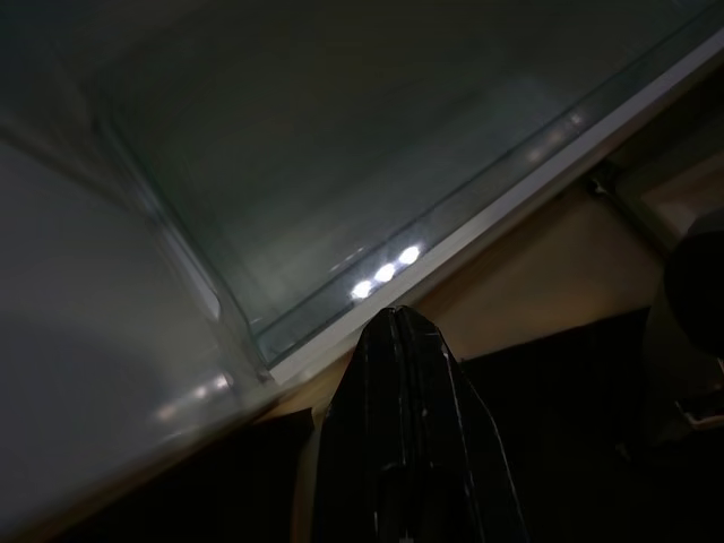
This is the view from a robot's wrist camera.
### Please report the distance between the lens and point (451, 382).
0.080 m.

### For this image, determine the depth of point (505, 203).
0.289 m.

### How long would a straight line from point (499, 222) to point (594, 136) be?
0.090 m.

